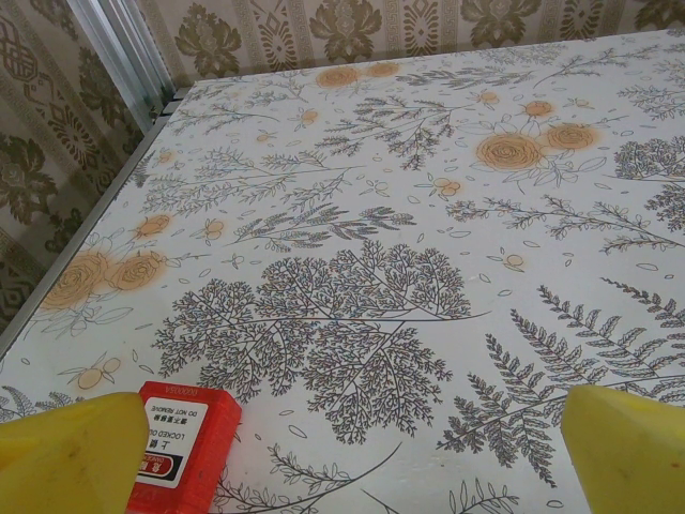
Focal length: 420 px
Input: In which direction and by how much should the end effector translate sideways to align with the white label? Measure in inches.
Output: Left by 2.6 in
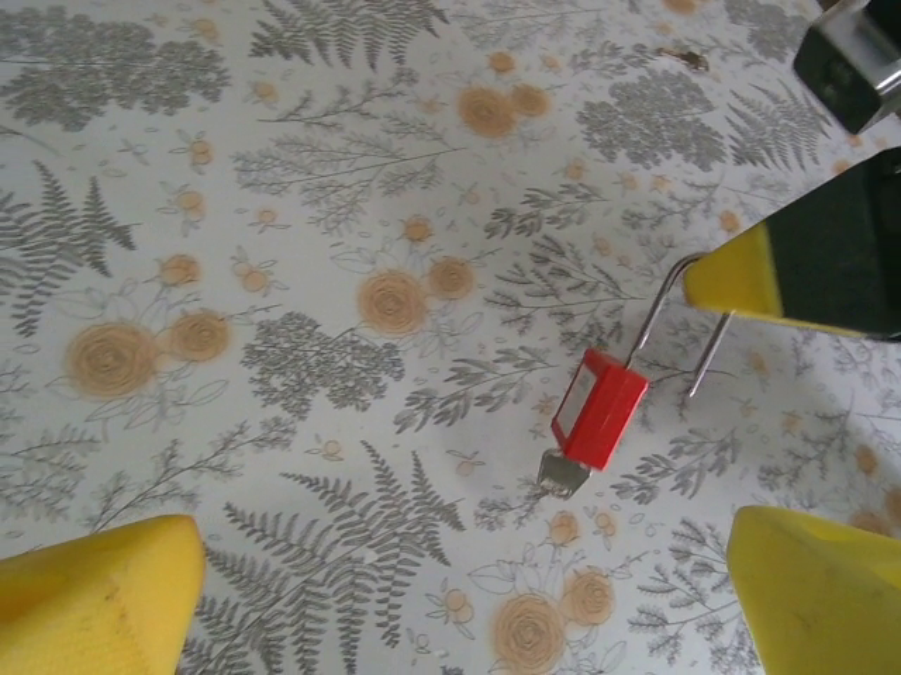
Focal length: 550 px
Input: In which direction and by how much should the end effector translate sideways to align with the white label? Measure in inches.
Output: Right by 2.2 in
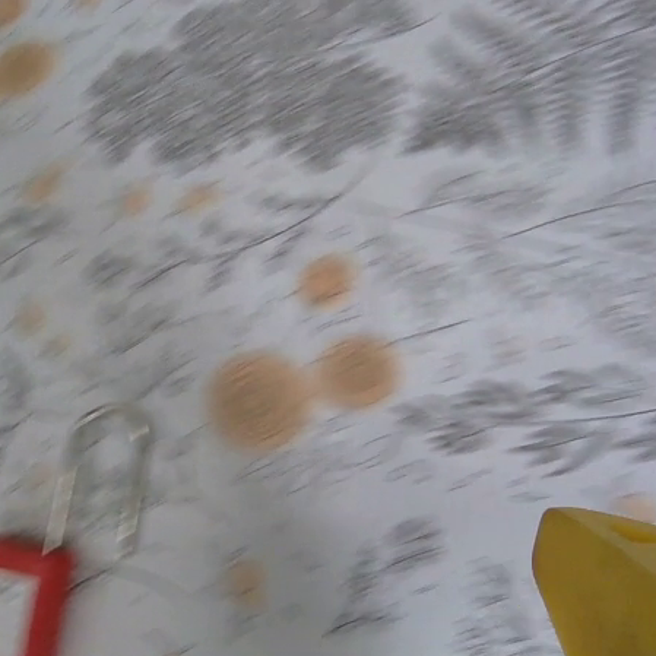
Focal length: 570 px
Input: In which direction and by how much should the end effector translate sideways to align with the red lockout padlock? Measure in inches.
Output: Left by 3.3 in
